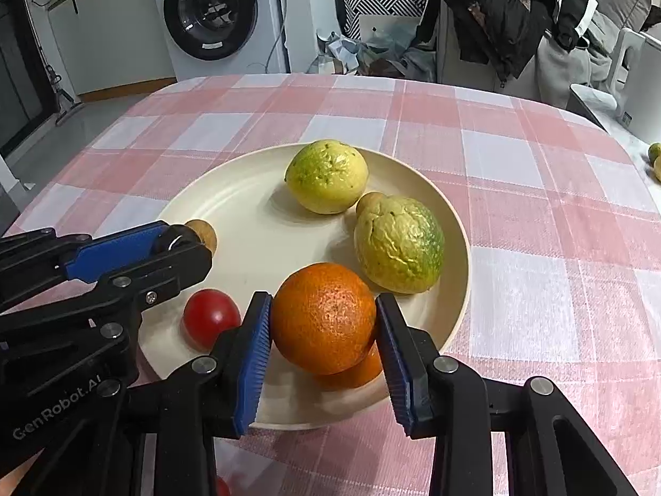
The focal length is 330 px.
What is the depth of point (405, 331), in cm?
9.5
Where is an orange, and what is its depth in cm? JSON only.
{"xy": [323, 316], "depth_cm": 10.4}
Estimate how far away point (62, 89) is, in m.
1.658
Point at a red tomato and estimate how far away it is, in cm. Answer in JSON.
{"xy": [211, 316], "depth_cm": 14.8}
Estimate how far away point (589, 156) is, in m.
0.258
